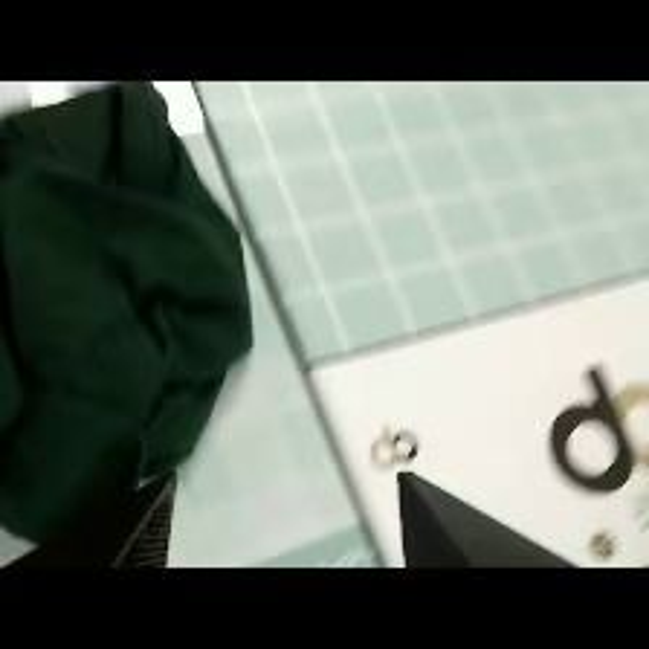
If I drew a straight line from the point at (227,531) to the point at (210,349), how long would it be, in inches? 4.4in
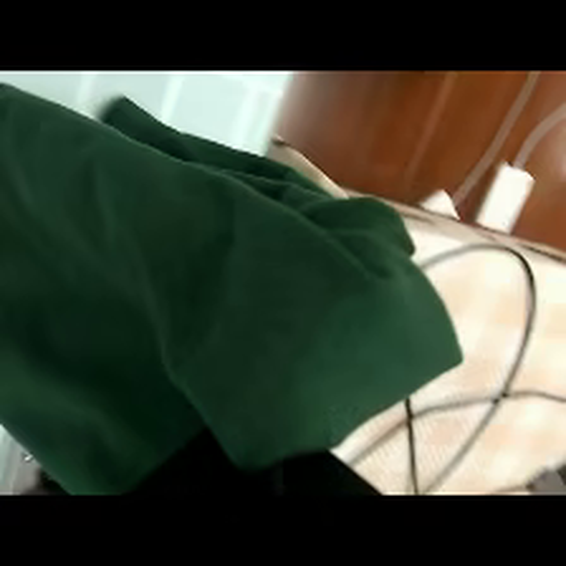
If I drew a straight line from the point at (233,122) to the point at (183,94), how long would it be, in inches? 1.6in
